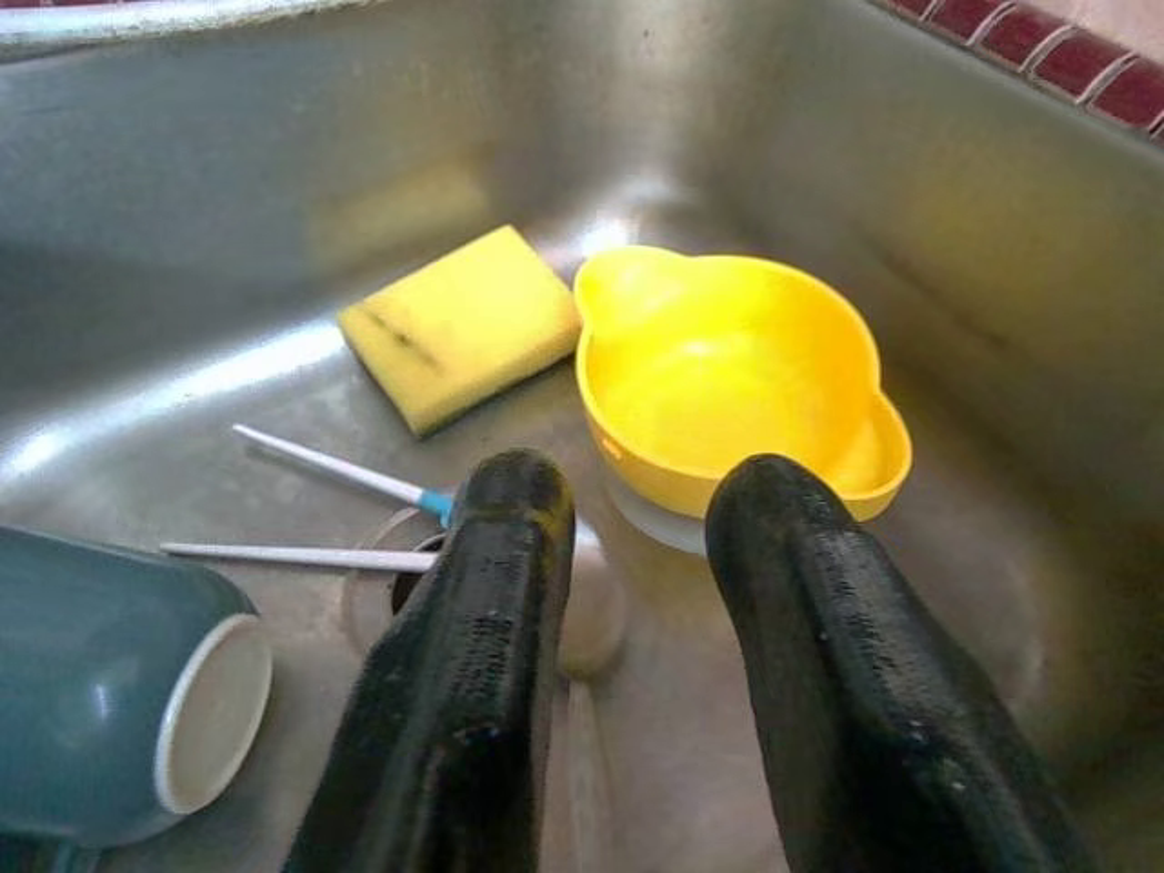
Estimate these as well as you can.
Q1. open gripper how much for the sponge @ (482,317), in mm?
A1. About 87 mm.

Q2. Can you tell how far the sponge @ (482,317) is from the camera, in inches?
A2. Roughly 12.1 in from the viewpoint.

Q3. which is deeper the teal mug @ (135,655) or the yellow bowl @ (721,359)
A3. It's the yellow bowl.

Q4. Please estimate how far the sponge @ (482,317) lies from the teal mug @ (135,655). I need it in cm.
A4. Straight line: 17.6 cm.

